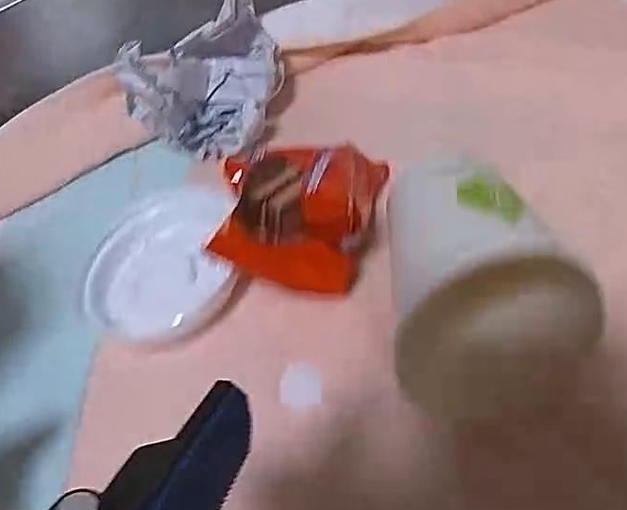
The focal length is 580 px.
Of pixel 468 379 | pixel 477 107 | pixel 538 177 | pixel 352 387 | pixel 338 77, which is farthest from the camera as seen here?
pixel 338 77

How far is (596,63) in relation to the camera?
331 millimetres

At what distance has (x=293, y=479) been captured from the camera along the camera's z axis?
0.652ft

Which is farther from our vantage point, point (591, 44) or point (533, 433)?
point (591, 44)

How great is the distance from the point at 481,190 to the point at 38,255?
0.891 ft

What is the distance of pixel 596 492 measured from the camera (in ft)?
0.535

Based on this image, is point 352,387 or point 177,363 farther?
point 177,363

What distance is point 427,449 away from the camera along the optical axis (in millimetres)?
193

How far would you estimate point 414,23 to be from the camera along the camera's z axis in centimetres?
37.9

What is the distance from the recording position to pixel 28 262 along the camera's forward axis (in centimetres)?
33.0

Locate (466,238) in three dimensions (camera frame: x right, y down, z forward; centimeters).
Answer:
(4.4, -0.5, 16.5)

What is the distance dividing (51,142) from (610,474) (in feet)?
1.292

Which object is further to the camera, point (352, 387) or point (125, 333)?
point (125, 333)

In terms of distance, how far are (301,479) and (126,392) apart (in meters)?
0.093

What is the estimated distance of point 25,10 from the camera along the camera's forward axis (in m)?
0.368

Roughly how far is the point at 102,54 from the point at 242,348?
0.930 ft

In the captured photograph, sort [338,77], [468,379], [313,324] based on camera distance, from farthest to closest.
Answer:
1. [338,77]
2. [313,324]
3. [468,379]

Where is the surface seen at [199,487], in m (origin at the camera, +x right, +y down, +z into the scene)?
(-0.020, 0.038, 0.090)

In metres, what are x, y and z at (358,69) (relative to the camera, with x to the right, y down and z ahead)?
(0.027, -0.125, 0.379)

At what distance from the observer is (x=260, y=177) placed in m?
0.255

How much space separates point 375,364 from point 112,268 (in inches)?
6.01

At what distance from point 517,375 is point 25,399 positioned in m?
0.227

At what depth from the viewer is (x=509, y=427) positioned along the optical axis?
0.189 meters
